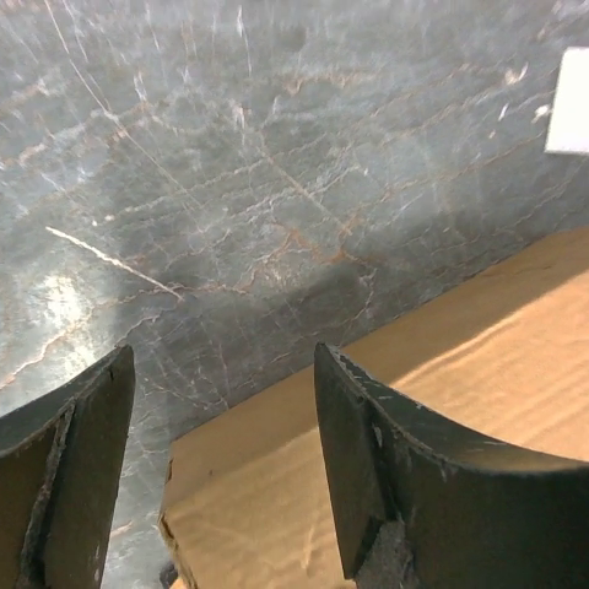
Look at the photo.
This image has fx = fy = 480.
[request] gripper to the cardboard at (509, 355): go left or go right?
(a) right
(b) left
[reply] (a) right
